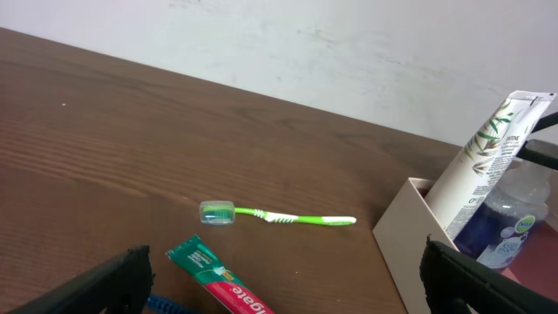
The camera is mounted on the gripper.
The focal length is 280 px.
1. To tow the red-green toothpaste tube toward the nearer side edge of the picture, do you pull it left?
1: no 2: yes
2
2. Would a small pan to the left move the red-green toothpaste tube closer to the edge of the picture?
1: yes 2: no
2
